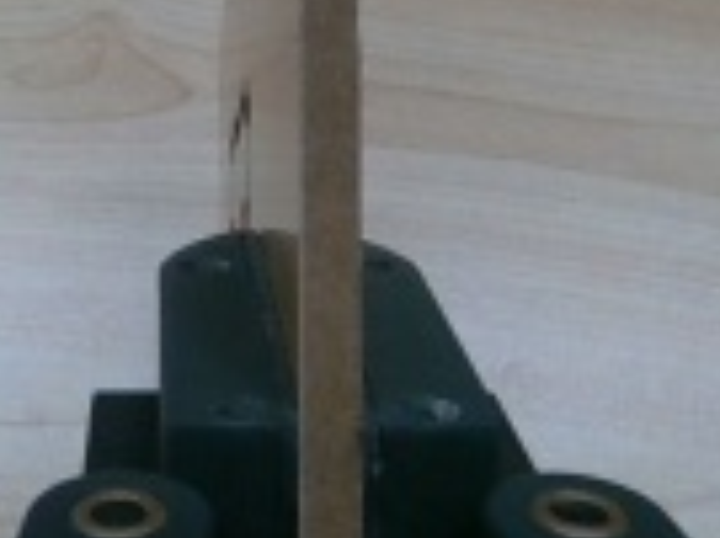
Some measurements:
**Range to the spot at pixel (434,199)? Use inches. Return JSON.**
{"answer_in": 9.6}

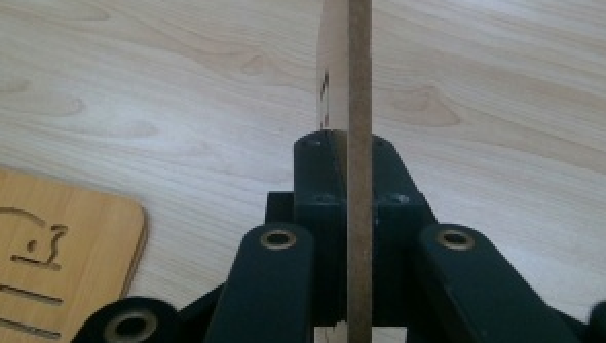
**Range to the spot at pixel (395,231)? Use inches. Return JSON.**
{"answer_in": 3.2}

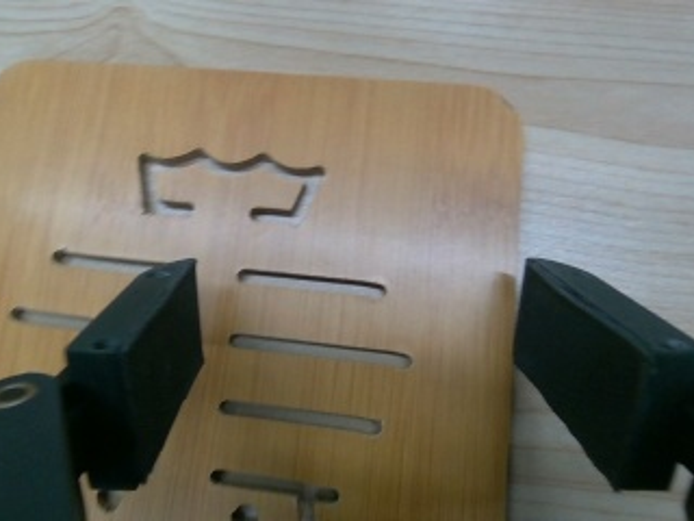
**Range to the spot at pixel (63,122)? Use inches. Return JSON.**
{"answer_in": 4.8}

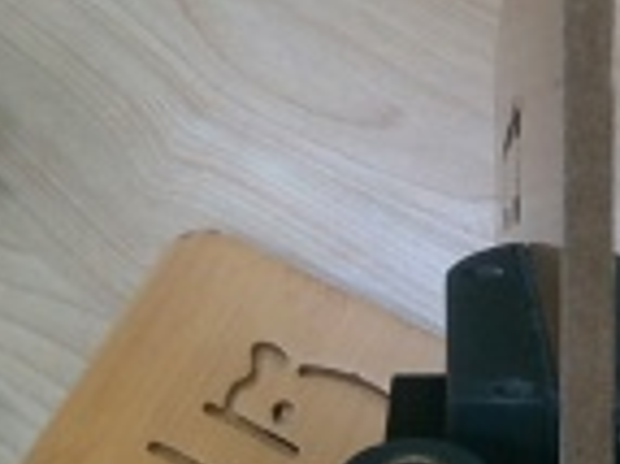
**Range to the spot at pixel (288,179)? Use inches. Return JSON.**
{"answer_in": 10.9}

